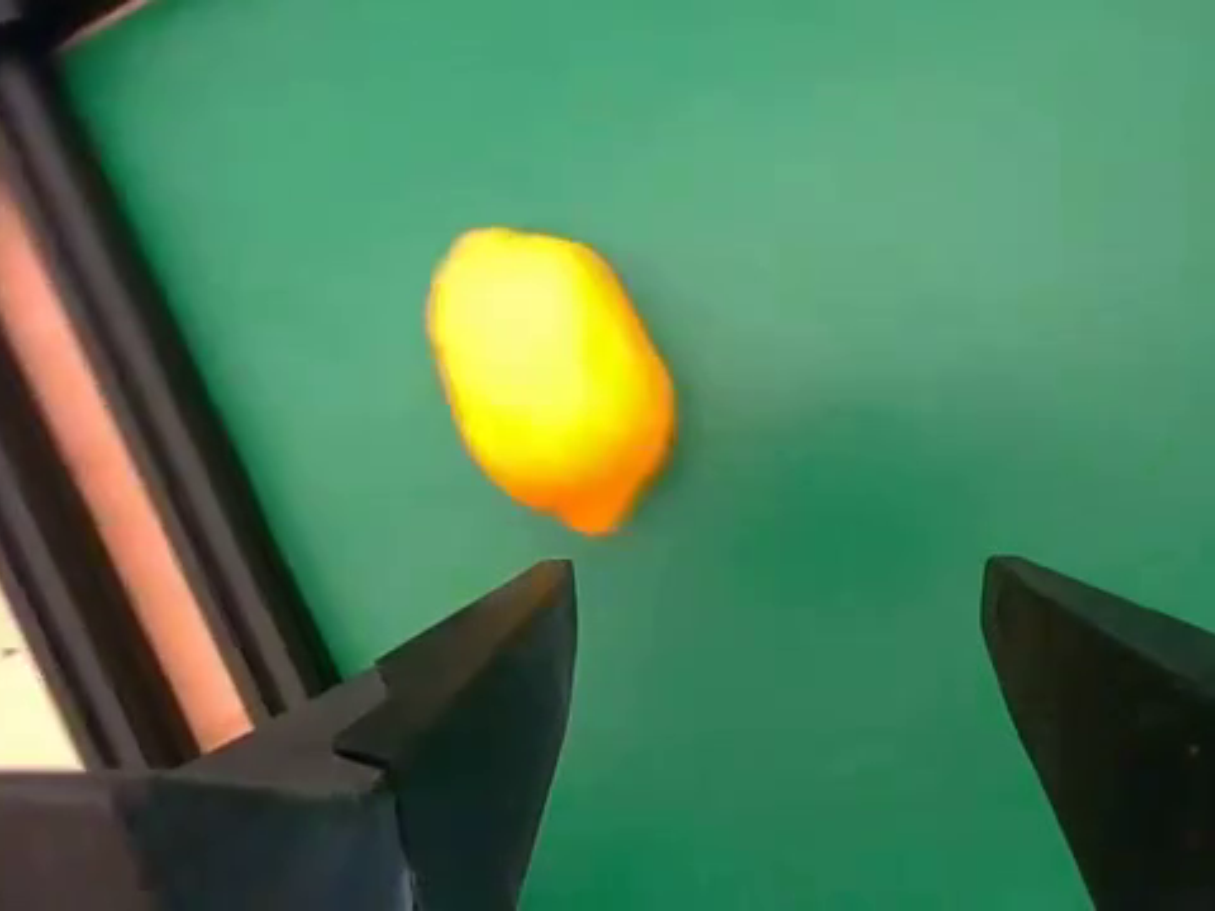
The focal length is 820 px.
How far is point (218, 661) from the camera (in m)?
0.24
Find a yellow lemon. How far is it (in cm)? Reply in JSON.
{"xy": [548, 375], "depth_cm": 18.6}
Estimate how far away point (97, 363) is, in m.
0.23
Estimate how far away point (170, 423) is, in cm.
23.6
